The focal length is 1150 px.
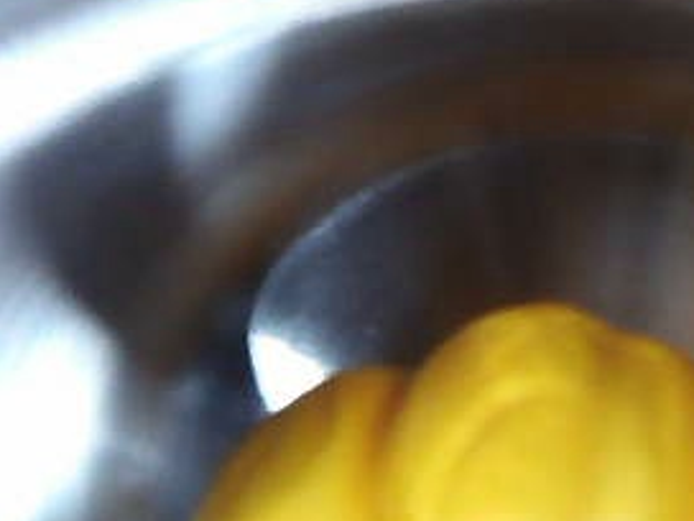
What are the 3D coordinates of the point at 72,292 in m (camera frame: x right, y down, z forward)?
(-0.031, 0.004, 0.139)

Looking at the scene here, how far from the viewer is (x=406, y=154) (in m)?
0.141

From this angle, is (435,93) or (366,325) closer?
(435,93)

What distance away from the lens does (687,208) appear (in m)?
0.138

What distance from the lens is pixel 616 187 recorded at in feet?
0.458

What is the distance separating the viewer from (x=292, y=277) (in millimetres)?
154

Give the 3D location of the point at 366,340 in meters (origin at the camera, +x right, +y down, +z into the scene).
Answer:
(0.002, 0.011, 0.157)

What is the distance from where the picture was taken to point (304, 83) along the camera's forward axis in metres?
0.127

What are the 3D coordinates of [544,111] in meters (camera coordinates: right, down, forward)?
(0.023, -0.017, 0.133)

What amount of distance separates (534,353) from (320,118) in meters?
0.054

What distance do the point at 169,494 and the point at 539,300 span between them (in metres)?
0.054

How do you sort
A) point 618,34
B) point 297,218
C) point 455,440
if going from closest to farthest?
1. point 455,440
2. point 618,34
3. point 297,218

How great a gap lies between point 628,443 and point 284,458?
2.6 centimetres

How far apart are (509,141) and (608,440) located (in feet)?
0.213

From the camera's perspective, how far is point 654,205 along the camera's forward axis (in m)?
0.140

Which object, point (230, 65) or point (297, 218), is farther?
point (297, 218)

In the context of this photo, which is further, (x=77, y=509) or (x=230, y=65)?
(x=77, y=509)

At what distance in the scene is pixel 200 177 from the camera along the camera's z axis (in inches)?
5.31

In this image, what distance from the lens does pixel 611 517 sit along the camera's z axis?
2.96 inches

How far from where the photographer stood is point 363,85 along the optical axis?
12.9 centimetres

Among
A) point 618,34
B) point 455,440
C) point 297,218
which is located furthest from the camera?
point 297,218

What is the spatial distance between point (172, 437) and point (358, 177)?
0.042 metres
